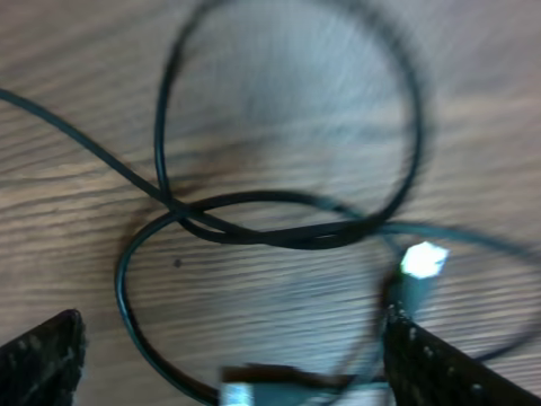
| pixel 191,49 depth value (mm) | 152 |
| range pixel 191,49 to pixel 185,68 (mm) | 8 |
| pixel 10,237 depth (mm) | 162 |
